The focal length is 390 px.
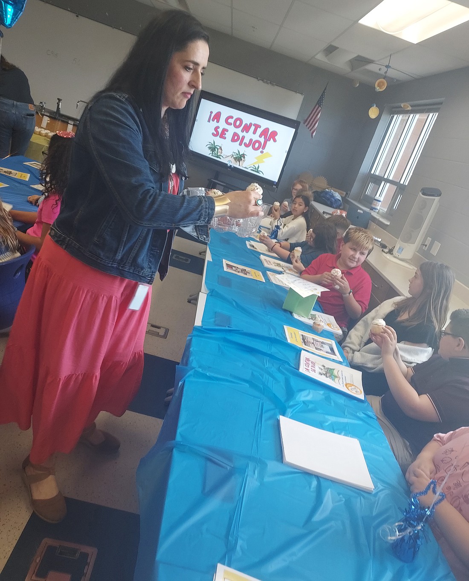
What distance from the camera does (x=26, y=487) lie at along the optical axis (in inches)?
54.5

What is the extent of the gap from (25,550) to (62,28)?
6.71 m

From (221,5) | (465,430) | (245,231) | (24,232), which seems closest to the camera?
(465,430)

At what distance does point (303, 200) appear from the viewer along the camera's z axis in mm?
3617

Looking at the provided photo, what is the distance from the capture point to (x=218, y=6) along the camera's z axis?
14.7 feet

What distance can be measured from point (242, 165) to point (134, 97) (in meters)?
5.42

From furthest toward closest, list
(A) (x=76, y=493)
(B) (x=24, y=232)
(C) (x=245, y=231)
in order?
(B) (x=24, y=232), (C) (x=245, y=231), (A) (x=76, y=493)

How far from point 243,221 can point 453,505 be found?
1.19 meters

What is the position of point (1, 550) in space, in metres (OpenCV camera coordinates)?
(-0.71, 0.79, 1.18)

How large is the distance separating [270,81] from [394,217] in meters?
3.11

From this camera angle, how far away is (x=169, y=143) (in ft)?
3.70

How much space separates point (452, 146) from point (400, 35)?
3.61 feet

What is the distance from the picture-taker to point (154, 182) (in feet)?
3.47

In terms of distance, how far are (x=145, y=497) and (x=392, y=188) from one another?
16.5 feet

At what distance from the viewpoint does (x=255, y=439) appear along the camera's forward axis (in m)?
1.06

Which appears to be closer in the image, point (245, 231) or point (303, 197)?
point (245, 231)

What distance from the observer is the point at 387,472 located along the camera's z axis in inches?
44.0

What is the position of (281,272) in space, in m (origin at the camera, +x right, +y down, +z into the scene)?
(0.32, -0.13, 2.68)

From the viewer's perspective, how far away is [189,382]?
119cm

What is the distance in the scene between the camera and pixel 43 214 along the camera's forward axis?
200 centimetres

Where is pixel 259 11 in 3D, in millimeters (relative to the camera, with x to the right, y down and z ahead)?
(265, -3018, 4219)

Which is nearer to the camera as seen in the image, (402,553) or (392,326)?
(402,553)

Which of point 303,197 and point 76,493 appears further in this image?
point 303,197
